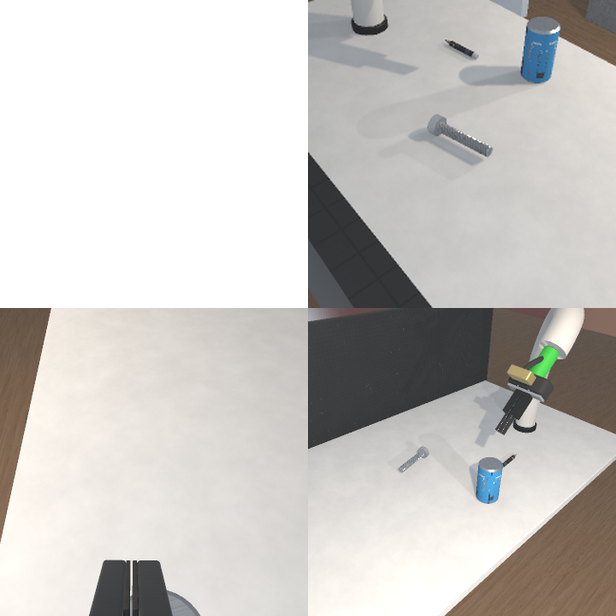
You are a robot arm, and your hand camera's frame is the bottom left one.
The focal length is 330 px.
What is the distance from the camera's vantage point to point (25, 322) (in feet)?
7.166

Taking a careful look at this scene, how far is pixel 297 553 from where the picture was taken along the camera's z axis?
0.379 metres

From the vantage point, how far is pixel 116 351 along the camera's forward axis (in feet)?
2.181

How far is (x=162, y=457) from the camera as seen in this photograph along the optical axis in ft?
1.551

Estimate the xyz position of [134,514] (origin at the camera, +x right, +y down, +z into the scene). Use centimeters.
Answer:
(-2.6, 6.6, 40.7)

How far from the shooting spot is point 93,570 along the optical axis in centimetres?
35.8

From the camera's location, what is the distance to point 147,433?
0.506 m

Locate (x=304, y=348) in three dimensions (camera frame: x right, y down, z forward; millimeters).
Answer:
(301, -229, 679)

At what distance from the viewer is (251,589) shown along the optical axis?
350 mm

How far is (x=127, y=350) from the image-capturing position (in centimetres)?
67.0

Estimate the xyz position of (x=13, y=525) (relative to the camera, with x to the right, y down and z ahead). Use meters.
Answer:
(-0.173, 0.078, 0.392)

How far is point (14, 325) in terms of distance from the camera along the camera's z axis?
2150mm
